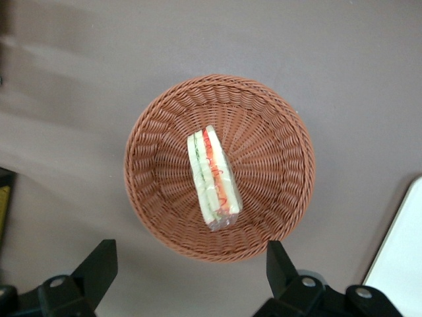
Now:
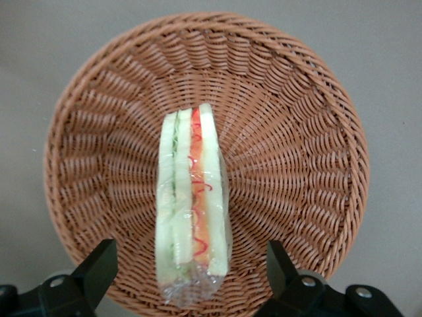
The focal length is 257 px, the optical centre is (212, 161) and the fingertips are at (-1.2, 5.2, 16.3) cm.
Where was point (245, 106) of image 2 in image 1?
[233, 121]
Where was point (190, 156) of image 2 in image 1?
[207, 157]
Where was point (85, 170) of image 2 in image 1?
[146, 180]
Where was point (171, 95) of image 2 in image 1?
[187, 124]
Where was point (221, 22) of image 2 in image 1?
[208, 80]
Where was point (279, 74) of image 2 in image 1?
[247, 99]
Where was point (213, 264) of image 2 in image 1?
[231, 208]
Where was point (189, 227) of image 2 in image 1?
[215, 193]
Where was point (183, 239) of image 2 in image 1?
[214, 199]
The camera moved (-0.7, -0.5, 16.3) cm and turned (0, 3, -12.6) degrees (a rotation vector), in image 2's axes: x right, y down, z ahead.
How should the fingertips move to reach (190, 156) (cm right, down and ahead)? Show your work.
Match in image 1: (207, 157)
Lens distortion: small
With the camera's turn undone = (207, 157) rotated by (0, -3, 12.6) degrees = (195, 155)
Shift in x = 195 - 190 = 5 px, too small to triangulate
Depth by eye: about 19.8 cm
Right of the camera = (x - centre x) * depth / focal length = (190 - 212) * 19.8 / 257 = -1.7 cm
Down from the camera = (y - centre y) * depth / focal length = (156 - 161) * 19.8 / 257 = -0.4 cm
Offset = (right, down, depth) - fingertips = (-1.7, -0.4, 19.8) - (-1.2, 5.2, 16.3) = (-0.5, -5.6, 3.5) cm
Between the fingers? no
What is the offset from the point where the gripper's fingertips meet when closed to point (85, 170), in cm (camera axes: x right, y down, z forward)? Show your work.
Match in image 1: (146, 180)
Lens distortion: small
With the camera's turn undone = (146, 180) rotated by (0, -3, 12.6) degrees = (129, 164)
Shift in x = 129 - 85 = 44 px
Pixels from centre = 129 - 212 = -83 px
Depth = (focal length * move right - pixels from centre * move ahead) / shift = (257 * (-0.7) - (-83) * 16.3) / 44 = (-179.9 - (-1352.9)) / 44 = 1173 / 44 = 26.7 cm
Right of the camera: about -13.3 cm
Down from the camera: about 0.9 cm
Offset = (right, down, depth) - fingertips = (-13.3, 0.9, 26.7) - (-1.2, 5.2, 16.3) = (-12.1, -4.3, 10.4) cm
Between the fingers? no
